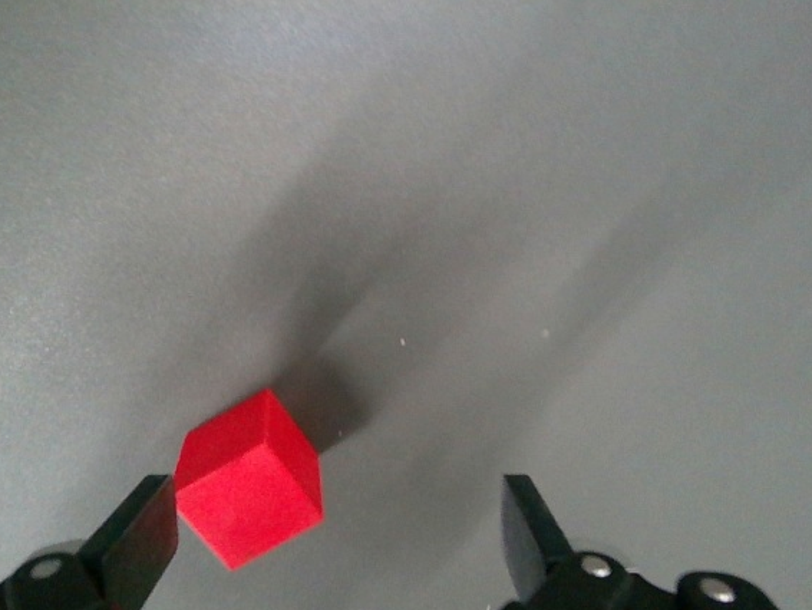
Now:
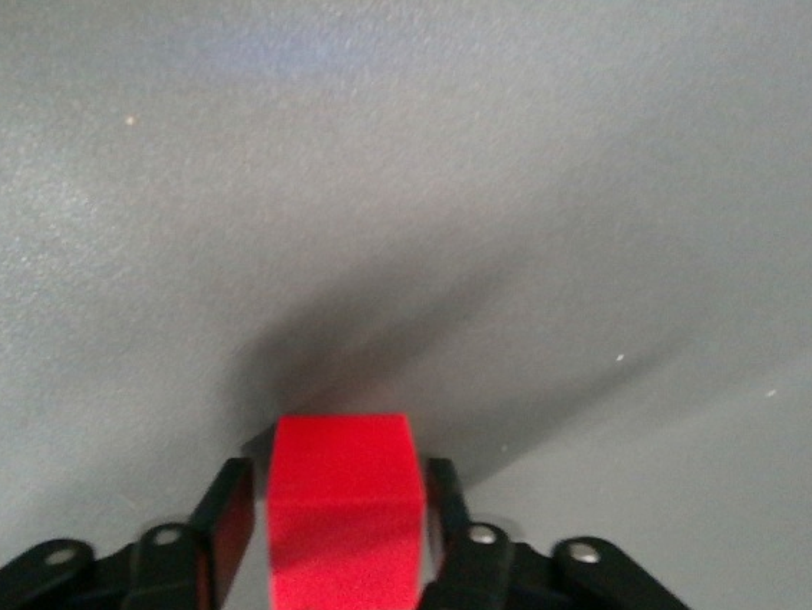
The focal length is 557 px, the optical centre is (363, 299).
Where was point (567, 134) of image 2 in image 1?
[279, 194]
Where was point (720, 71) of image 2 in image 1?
[381, 111]
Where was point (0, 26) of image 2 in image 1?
out of view
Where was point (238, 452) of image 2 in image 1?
[132, 489]
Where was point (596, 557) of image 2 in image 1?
on the gripper
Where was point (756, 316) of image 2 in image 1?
[496, 279]
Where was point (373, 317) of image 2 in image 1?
[190, 367]
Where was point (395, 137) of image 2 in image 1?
[151, 237]
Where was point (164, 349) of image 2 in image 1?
[48, 431]
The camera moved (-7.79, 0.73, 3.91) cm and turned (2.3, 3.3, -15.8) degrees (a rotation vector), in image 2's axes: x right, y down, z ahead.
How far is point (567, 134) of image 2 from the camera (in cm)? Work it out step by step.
In image 1: (279, 194)
Lens distortion: small
Corrected for the turn = (279, 194) rotated by (-2.3, -3.3, 15.8) degrees = (276, 193)
Disparity in x = 276 - 567 = -291 px
Pixels from centre = 276 - 363 = -87 px
Depth = (focal length × move right - pixels from centre × move ahead) / disparity = (557 × (-7.79) - (-87) × 3.91) / (-291) = (-4339.03 - (-340.17)) / (-291) = -3998.86 / (-291) = 13.7 cm
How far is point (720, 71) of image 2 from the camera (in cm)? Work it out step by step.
In image 1: (381, 111)
Lens distortion: small
Corrected for the turn = (381, 111) rotated by (-2.3, -3.3, 15.8) degrees = (396, 143)
Disparity in x = 396 - 720 = -324 px
Pixels from centre = 396 - 363 = 33 px
Depth = (focal length × move right - pixels from centre × move ahead) / disparity = (557 × (-7.79) - 33 × 3.91) / (-324) = (-4339.03 - 129.03) / (-324) = -4468.06 / (-324) = 13.8 cm
